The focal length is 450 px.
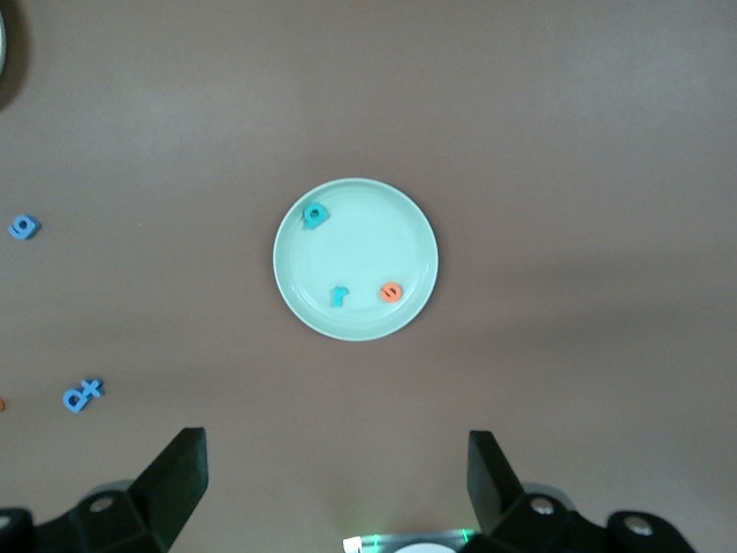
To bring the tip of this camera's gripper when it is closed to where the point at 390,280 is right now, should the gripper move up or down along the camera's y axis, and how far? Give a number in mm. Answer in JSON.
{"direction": "up", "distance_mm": 57}

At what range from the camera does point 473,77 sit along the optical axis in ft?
1.683

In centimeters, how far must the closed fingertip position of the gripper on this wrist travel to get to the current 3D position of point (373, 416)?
46.6

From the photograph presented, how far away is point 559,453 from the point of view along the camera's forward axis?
0.618 m

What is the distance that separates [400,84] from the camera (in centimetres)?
51.7

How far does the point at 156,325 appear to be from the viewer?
0.589m

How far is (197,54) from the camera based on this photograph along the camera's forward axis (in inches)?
20.25

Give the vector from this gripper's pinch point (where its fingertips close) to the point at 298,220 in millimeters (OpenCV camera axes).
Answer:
(-77, -130, 378)

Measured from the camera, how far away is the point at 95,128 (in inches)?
21.07

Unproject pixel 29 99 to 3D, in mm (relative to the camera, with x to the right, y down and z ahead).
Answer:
(-411, -214, 530)

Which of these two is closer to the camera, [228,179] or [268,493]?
[228,179]

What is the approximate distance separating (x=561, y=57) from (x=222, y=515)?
761 mm

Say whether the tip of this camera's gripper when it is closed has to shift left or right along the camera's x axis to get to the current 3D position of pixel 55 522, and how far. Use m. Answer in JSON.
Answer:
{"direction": "left", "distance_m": 0.065}

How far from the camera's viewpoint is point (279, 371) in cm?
60.0

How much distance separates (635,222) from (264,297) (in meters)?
0.474

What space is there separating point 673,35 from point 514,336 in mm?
392

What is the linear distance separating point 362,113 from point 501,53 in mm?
173

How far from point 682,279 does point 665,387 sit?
149 mm

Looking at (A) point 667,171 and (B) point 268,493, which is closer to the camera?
(A) point 667,171

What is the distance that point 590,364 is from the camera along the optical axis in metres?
0.587

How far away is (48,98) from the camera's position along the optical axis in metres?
0.529

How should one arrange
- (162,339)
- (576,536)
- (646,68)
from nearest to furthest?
(576,536) < (646,68) < (162,339)

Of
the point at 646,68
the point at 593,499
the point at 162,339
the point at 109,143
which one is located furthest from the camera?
the point at 593,499

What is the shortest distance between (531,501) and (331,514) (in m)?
0.625

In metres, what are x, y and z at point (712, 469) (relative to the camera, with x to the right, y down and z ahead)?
(0.476, 0.267, 0.617)

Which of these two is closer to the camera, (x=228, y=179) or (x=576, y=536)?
(x=576, y=536)

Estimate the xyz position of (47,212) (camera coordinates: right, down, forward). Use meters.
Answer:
(-0.410, -0.083, 0.560)
